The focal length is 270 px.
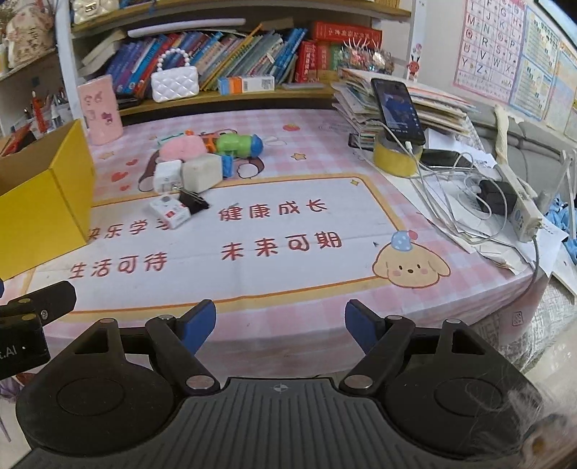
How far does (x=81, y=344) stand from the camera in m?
0.063

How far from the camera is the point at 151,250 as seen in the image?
11.26 inches

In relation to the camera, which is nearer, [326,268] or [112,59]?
[326,268]

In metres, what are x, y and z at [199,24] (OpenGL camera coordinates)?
(-0.200, 0.544, -0.497)

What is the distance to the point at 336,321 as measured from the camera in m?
0.231

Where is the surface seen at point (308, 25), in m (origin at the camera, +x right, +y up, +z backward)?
(0.088, 0.637, -0.614)

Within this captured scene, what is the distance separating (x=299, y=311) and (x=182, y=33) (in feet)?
2.386

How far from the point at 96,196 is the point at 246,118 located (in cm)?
37.9

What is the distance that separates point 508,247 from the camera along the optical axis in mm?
293

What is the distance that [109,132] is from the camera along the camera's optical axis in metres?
0.503

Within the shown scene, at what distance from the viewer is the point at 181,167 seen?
377 millimetres

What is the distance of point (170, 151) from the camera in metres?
0.379

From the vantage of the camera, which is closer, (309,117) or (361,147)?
(361,147)

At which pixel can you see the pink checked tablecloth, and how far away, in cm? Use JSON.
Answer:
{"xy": [289, 285], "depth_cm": 25.9}

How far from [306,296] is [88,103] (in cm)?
60.3

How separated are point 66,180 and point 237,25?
1.921 feet

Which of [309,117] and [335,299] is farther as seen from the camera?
[309,117]

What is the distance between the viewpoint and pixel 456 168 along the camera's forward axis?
0.419 metres
